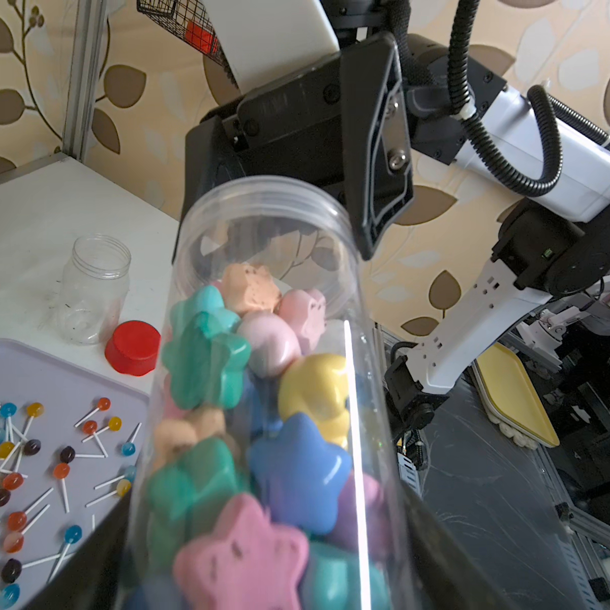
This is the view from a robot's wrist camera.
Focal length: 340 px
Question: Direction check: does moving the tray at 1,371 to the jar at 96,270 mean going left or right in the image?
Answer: Right.

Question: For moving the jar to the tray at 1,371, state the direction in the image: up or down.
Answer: Down.

